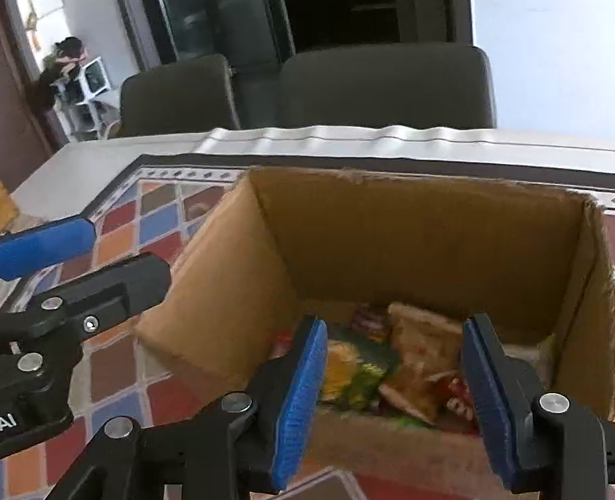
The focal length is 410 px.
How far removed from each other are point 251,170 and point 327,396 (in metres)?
0.16

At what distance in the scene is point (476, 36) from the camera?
3.486ft

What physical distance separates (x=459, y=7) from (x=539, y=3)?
249 millimetres

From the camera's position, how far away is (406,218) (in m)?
0.25

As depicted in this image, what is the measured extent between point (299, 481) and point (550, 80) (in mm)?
1300

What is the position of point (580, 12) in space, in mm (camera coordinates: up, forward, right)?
(699, 849, 770)

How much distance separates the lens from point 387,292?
0.32 m

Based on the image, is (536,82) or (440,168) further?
(536,82)

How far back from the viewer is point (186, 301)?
0.798 feet

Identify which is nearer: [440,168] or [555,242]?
[555,242]

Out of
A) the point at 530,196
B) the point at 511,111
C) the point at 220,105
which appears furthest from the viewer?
the point at 511,111

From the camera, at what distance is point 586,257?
0.606 ft

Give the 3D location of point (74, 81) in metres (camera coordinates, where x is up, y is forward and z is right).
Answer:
(0.818, 1.767, -1.268)

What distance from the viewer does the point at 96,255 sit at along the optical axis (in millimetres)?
556

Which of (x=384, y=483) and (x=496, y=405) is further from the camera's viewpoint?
(x=384, y=483)

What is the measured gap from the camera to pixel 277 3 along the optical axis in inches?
54.08

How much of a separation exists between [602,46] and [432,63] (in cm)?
82.4

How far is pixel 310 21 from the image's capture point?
123.68 inches

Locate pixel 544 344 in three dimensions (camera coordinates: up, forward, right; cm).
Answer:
(-7.0, 24.7, 16.1)

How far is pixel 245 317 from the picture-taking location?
30.3cm

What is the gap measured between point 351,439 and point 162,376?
26.0 centimetres

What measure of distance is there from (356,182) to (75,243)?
0.17 metres

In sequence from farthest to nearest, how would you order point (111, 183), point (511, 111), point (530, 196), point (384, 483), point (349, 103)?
point (511, 111) > point (111, 183) > point (349, 103) > point (384, 483) > point (530, 196)
